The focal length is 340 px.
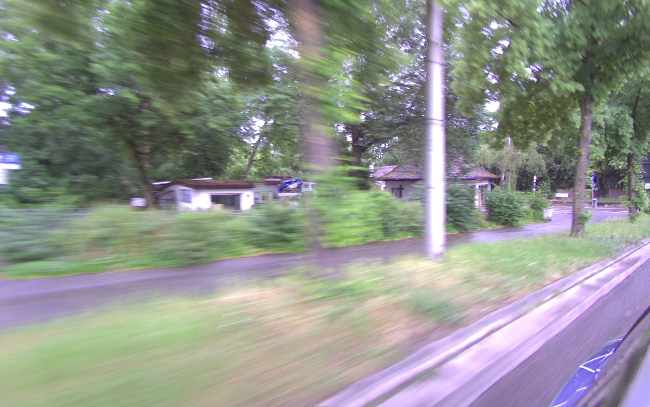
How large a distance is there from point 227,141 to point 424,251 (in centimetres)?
1330

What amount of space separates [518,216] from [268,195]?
15.7 m

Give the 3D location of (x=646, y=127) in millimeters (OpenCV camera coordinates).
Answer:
(16957, -3623, 17483)

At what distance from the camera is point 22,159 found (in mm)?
18299

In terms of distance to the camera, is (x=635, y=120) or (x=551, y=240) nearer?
(x=551, y=240)

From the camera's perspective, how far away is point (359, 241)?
9.69 m

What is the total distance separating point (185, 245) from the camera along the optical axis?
21.6ft

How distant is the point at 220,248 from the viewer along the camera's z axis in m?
7.16

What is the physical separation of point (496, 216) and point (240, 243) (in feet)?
45.6

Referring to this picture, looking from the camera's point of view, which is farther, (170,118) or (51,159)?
(51,159)

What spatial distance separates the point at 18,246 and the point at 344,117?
6.34m

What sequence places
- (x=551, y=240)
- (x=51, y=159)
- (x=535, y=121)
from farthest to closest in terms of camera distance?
(x=51, y=159) → (x=535, y=121) → (x=551, y=240)

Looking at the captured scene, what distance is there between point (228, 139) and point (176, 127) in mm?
2536

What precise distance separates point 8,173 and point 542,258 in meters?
23.2

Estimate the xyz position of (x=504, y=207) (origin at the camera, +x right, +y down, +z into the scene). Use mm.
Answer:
(8907, 383, 16265)

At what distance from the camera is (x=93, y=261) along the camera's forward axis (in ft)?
19.1

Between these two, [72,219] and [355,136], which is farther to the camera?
[355,136]

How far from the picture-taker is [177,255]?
6408 mm

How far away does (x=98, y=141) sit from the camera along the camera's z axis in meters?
21.1

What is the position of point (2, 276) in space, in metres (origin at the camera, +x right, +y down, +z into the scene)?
(-5.07, 1.18, 5.36)

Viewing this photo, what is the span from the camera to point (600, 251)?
7636mm

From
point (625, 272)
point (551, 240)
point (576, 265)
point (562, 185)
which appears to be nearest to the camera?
point (576, 265)

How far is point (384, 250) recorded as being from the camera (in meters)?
8.46
